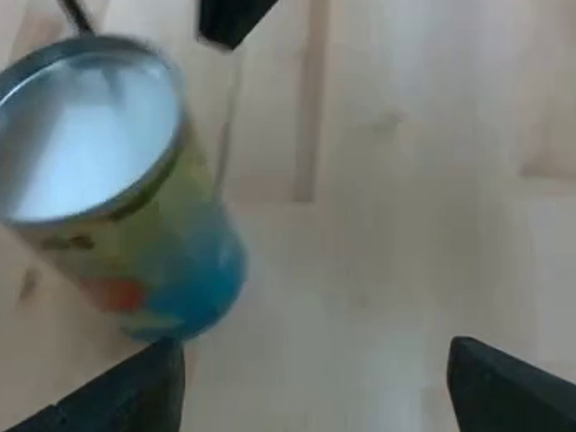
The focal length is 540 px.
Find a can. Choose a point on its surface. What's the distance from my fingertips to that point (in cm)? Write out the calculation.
Where the fingertips would meet: pixel (319, 360), depth: about 11.0 cm
Can: pixel (78, 153), depth: about 14.9 cm
Forward = object depth - fingertip depth = 14.9 - 11.0 = 3.9 cm
Right of the fingertips: about -6.3 cm
Down from the fingertips: about -5.1 cm
Distance = sqrt(forward^2 + right^2 + down^2) = sqrt(3.9^2 + (-6.3)^2 + (-5.1)^2) = 9.0 cm
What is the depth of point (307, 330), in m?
0.215
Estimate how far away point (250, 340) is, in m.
0.217
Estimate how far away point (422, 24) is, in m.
0.278
